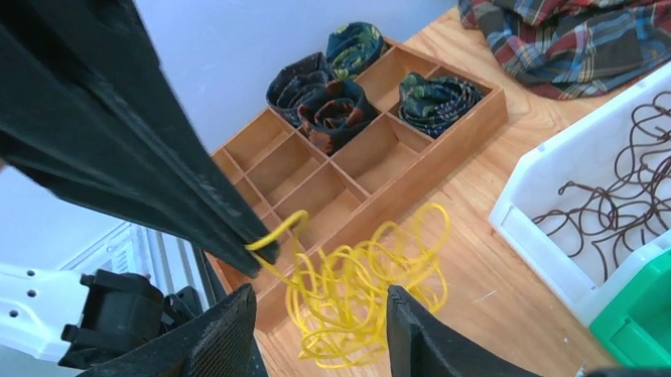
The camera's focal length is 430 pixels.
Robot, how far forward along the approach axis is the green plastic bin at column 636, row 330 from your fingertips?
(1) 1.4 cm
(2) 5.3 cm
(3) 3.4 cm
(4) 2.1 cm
(2)
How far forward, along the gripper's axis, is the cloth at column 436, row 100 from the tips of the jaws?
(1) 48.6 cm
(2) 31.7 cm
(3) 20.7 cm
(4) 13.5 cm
(2)
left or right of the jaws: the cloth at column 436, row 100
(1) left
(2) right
(2)
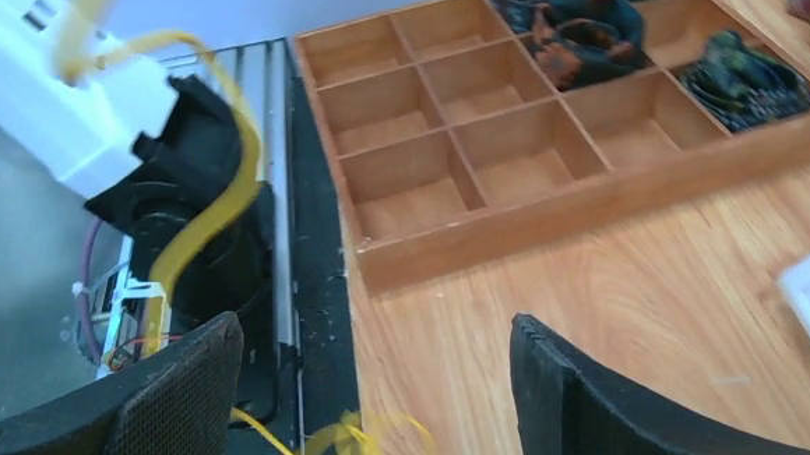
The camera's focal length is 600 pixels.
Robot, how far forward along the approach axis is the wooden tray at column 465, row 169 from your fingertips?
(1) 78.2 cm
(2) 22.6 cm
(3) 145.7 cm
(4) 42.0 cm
(2)
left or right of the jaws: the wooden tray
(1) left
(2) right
(2)
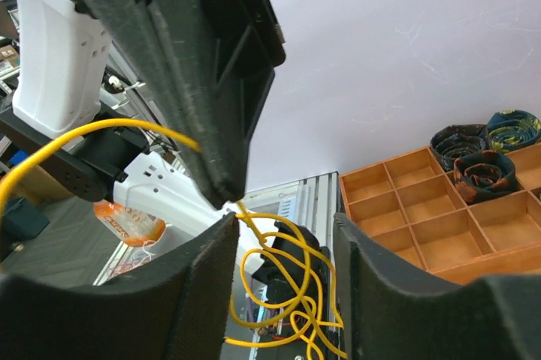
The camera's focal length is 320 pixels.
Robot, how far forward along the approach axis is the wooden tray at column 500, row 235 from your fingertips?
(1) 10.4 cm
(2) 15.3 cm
(2)
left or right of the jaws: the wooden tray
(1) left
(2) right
(2)
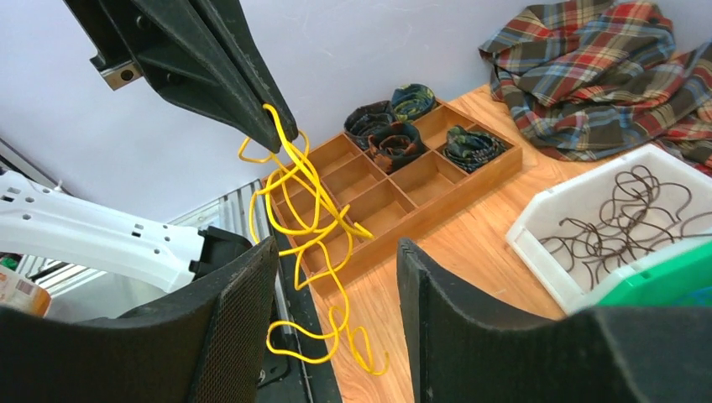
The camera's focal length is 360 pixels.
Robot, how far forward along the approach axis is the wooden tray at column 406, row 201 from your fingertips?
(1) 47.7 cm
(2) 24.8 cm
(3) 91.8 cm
(2)
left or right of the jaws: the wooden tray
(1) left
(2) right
(2)
